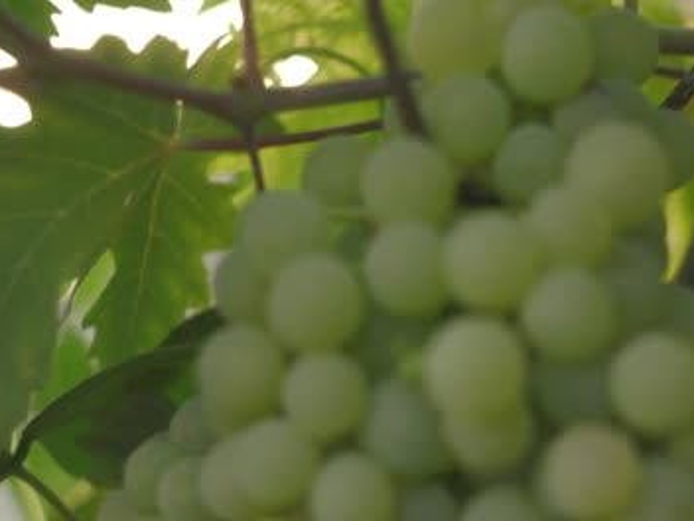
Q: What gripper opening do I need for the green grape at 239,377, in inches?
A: 0.8
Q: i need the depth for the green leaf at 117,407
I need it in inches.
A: 21.4
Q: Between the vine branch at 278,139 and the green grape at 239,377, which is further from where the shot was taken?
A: vine branch
